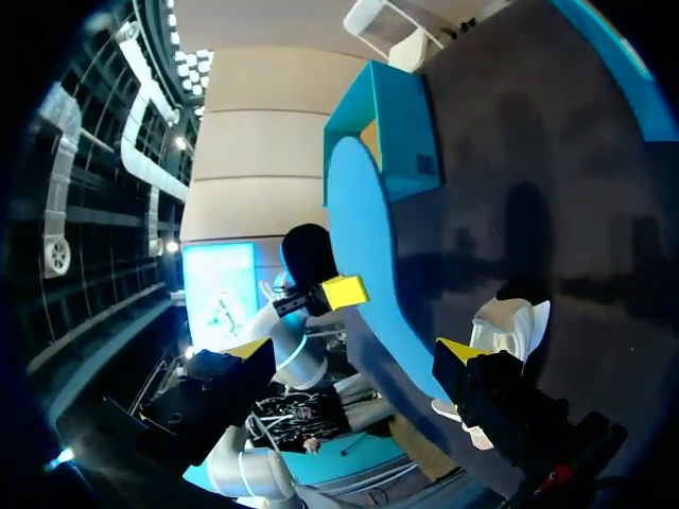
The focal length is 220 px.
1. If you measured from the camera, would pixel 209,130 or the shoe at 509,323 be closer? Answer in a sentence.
Of the two, pixel 209,130 and the shoe at 509,323, the one nearest the camera is the shoe at 509,323.
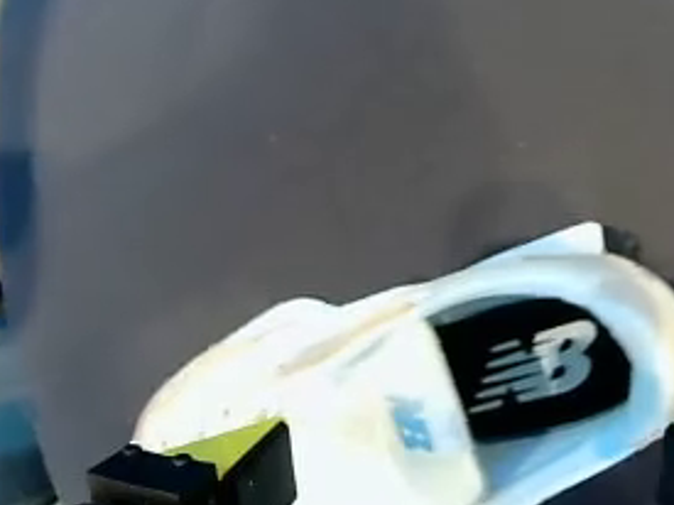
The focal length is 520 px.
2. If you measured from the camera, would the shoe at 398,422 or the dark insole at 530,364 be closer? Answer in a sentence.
Of the two, the shoe at 398,422 and the dark insole at 530,364, the one nearest the camera is the shoe.
